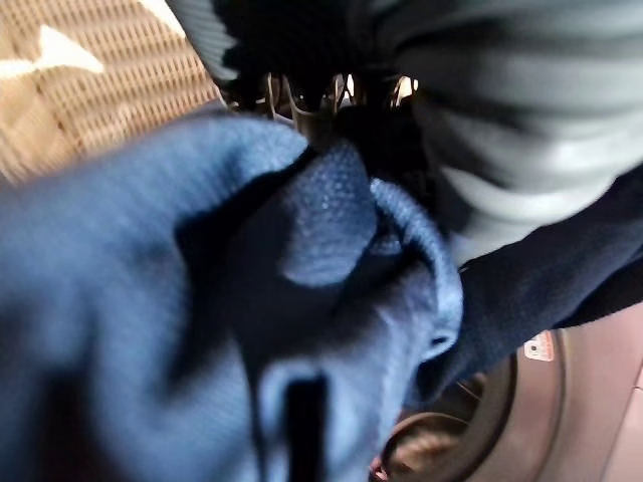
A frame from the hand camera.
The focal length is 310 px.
pixel [430, 141] ↔ pixel [355, 34] distance (centimeters) = 3
dist pixel [511, 86] to pixel [170, 388] (centimeters) = 7
pixel [329, 219] camera depth (centimeters) = 6
measured depth of pixel [430, 141] (centimeters) = 7
deeper of pixel [540, 62] and pixel [355, 34] = pixel [355, 34]
pixel [132, 369] depth from viewpoint (centimeters) = 5
